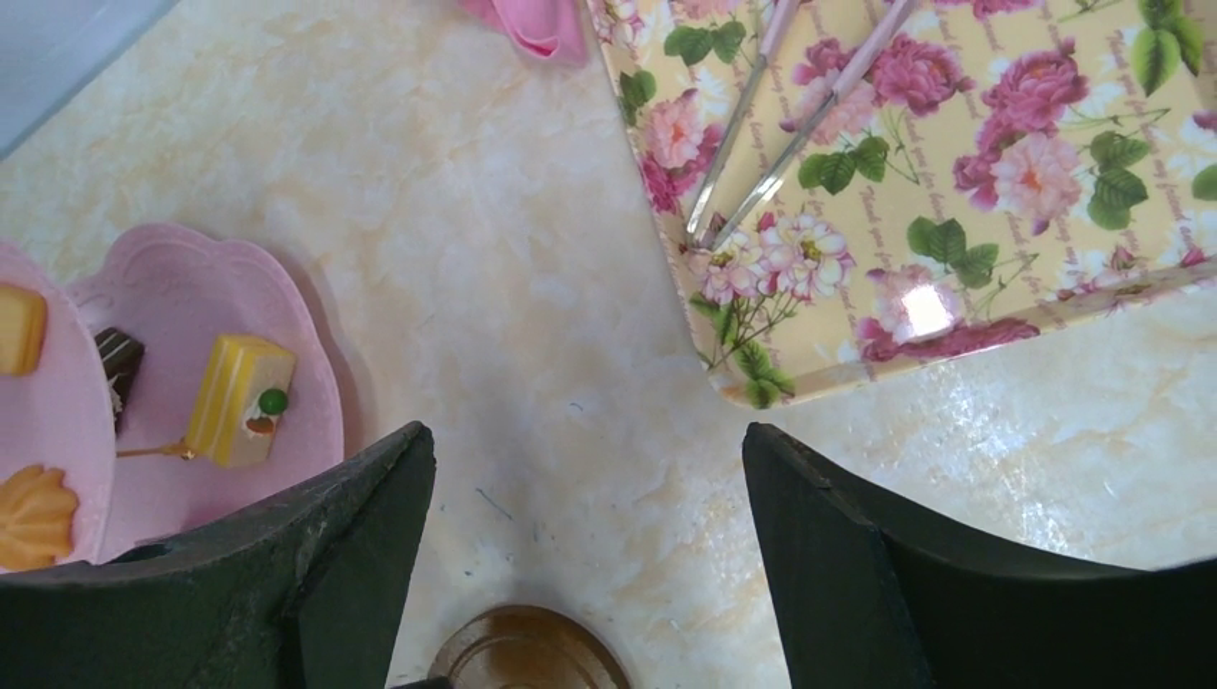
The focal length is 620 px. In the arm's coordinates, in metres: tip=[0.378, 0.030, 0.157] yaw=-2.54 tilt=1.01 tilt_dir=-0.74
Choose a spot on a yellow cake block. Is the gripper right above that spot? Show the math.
Yellow cake block: pixel (234, 419)
Where the gripper would land: (700, 424)
Error right in the picture ≈ -0.239 m
Error up in the picture ≈ 0.000 m
Picture right, in the arm's axes = (cos(yaw), sin(yaw)) = (cos(-2.54), sin(-2.54)) = (-0.824, -0.566)
Picture up, in the arm's axes = (-sin(yaw), cos(yaw)) = (0.566, -0.824)
Move = error right * picture right + error up * picture up = -0.239 * (-0.824, -0.566) + 0.000 * (0.566, -0.824) = (0.197, 0.135) m
Target = tip + move = (0.378, 0.030) + (0.197, 0.135) = (0.575, 0.165) m
Length of the move = sqrt(0.197^2 + 0.135^2) = 0.239 m
Lined up (within 0.02 m)? 0.239 >= 0.02, so no
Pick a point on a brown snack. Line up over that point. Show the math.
Brown snack: pixel (39, 503)
Where the gripper would land: (700, 424)
Error right in the picture ≈ -0.248 m
Error up in the picture ≈ -0.033 m
Picture right, in the arm's axes = (cos(yaw), sin(yaw)) = (cos(-2.54), sin(-2.54)) = (-0.824, -0.566)
Picture up, in the arm's axes = (-sin(yaw), cos(yaw)) = (0.566, -0.824)
Move = error right * picture right + error up * picture up = -0.248 * (-0.824, -0.566) + (-0.033) * (0.566, -0.824) = (0.186, 0.168) m
Target = tip + move = (0.378, 0.030) + (0.186, 0.168) = (0.564, 0.198) m
Length of the move = sqrt(0.186^2 + 0.168^2) = 0.251 m
Already lined up (within 0.02 m)? 0.251 >= 0.02, so no
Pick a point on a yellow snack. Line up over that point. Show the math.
Yellow snack: pixel (23, 305)
Where the gripper would land: (700, 424)
Error right in the picture ≈ -0.264 m
Error up in the picture ≈ 0.049 m
Picture right, in the arm's axes = (cos(yaw), sin(yaw)) = (cos(-2.54), sin(-2.54)) = (-0.824, -0.566)
Picture up, in the arm's axes = (-sin(yaw), cos(yaw)) = (0.566, -0.824)
Move = error right * picture right + error up * picture up = -0.264 * (-0.824, -0.566) + 0.049 * (0.566, -0.824) = (0.245, 0.109) m
Target = tip + move = (0.378, 0.030) + (0.245, 0.109) = (0.623, 0.139) m
Length of the move = sqrt(0.245^2 + 0.109^2) = 0.268 m
Already lined up (within 0.02 m)? 0.268 >= 0.02, so no
